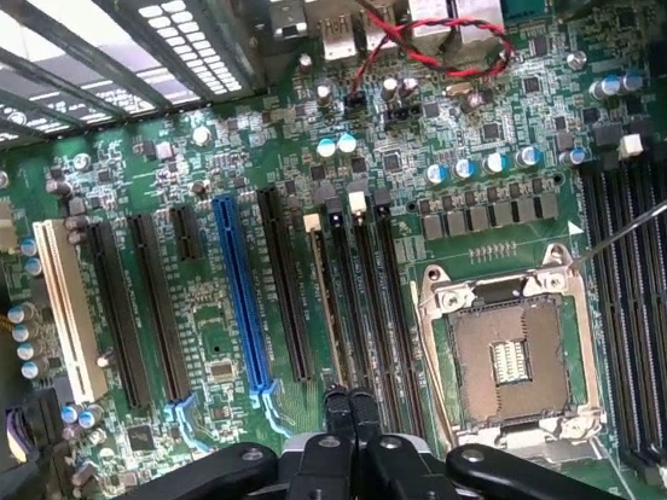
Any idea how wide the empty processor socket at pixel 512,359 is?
4.9 centimeters

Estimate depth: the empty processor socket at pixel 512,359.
22.1 centimeters

